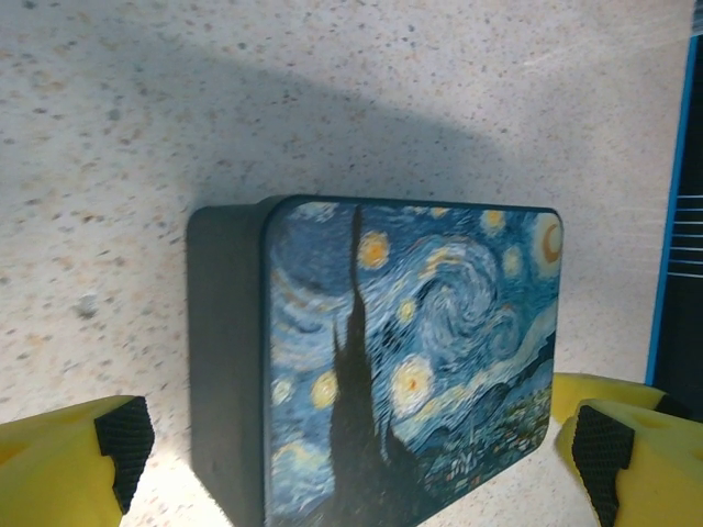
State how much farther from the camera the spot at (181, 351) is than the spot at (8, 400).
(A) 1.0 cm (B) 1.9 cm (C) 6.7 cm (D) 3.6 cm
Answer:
(D) 3.6 cm
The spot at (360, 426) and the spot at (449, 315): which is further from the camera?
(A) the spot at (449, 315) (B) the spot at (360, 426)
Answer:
(A) the spot at (449, 315)
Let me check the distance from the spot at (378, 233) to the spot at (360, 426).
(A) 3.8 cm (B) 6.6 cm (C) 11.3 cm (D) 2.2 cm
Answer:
(B) 6.6 cm
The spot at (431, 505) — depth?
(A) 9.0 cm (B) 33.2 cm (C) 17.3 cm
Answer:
(C) 17.3 cm
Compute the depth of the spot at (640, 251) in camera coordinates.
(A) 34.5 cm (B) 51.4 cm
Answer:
(B) 51.4 cm
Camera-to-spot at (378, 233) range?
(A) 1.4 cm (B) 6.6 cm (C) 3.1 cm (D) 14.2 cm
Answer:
(D) 14.2 cm
